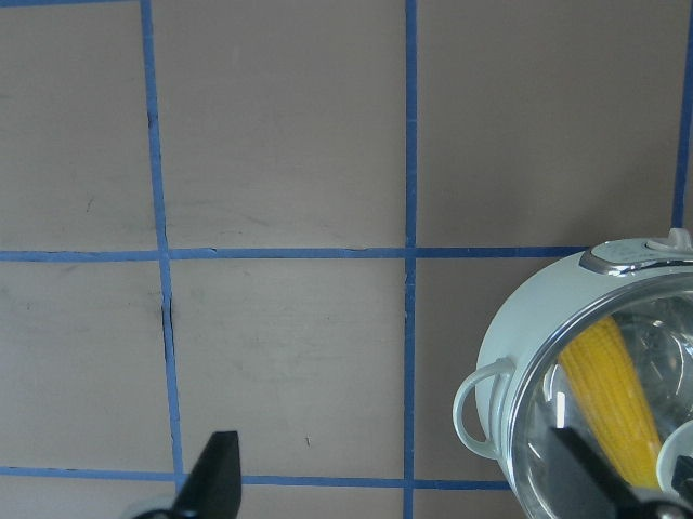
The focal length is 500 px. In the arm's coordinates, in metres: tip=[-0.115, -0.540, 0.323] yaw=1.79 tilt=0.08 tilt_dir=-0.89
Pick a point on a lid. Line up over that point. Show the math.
Lid: at (610, 378)
Spot straight below the gripper: (388, 273)
Offset right in the image ≈ 0.168 m
Offset up in the image ≈ -0.065 m
Image right, in the arm's axes = (cos(yaw), sin(yaw)) = (cos(1.79), sin(1.79)) = (-0.217, 0.976)
Image up, in the arm's axes = (-sin(yaw), cos(yaw)) = (-0.976, -0.217)
Move = offset right · image right + offset up · image up = 0.168 · (-0.217, 0.976) + (-0.065) · (-0.976, -0.217) = (0.027, 0.178) m
Target = tip + move = (-0.115, -0.540) + (0.027, 0.178) = (-0.088, -0.362) m
Length of the move = √(0.027² + 0.178²) = 0.180 m
Lined up already (within 0.02 m)? 0.180 ≥ 0.02, so no
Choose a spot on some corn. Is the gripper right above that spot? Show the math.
Corn: at (596, 361)
Spot straight below the gripper: (388, 273)
Offset right in the image ≈ 0.156 m
Offset up in the image ≈ -0.052 m
Image right, in the arm's axes = (cos(yaw), sin(yaw)) = (cos(1.79), sin(1.79)) = (-0.217, 0.976)
Image up, in the arm's axes = (-sin(yaw), cos(yaw)) = (-0.976, -0.217)
Move = offset right · image right + offset up · image up = 0.156 · (-0.217, 0.976) + (-0.052) · (-0.976, -0.217) = (0.017, 0.164) m
Target = tip + move = (-0.115, -0.540) + (0.017, 0.164) = (-0.098, -0.376) m
Length of the move = √(0.017² + 0.164²) = 0.165 m
Lined up (within 0.02 m)? 0.165 ≥ 0.02, so no
